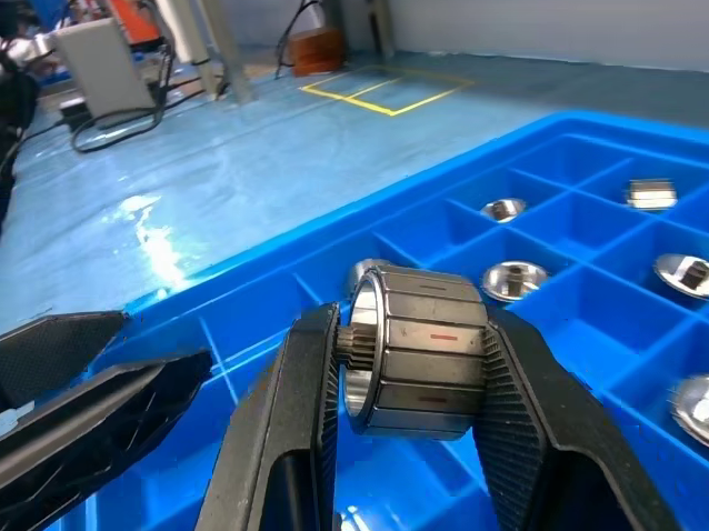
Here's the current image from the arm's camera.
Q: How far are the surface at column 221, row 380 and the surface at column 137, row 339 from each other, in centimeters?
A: Approximately 5.5 centimeters.
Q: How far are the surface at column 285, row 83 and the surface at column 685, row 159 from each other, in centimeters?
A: Approximately 75.1 centimeters.
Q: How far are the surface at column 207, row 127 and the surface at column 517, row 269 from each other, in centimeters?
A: Approximately 62.6 centimeters.
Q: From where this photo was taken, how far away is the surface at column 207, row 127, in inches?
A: That's 28.0 inches.
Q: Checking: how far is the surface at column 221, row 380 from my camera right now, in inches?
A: Around 7.4 inches.
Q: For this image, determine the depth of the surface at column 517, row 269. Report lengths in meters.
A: Depth: 0.225 meters.
